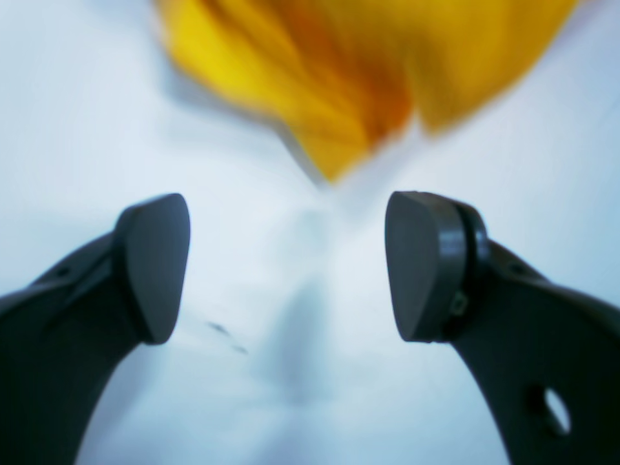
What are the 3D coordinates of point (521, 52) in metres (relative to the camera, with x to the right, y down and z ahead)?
(0.086, -0.073, 0.146)

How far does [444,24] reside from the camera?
148 millimetres

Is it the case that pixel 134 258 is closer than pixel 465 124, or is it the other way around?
pixel 134 258

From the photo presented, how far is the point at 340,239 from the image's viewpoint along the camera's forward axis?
0.577ft

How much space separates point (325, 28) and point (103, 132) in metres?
0.133

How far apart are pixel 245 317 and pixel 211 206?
2.48 inches

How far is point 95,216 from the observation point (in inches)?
7.98

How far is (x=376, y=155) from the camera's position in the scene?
6.61 inches

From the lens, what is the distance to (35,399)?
58mm

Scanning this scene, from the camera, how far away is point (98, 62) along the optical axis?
18.7 cm

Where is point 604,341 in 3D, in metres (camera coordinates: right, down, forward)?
(0.043, 0.016, 0.052)

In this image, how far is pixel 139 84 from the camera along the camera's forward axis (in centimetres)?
18.4

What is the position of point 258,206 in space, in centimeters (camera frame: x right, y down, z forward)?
(-2.7, -1.4, 18.2)

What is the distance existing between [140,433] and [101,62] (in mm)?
222

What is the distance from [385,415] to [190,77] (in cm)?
20.2

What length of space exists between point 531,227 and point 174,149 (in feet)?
0.586

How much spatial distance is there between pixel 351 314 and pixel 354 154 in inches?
3.16

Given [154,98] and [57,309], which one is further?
[154,98]

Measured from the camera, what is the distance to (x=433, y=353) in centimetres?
17.5

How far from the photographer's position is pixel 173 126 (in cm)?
18.5

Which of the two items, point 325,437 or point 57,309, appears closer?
point 57,309
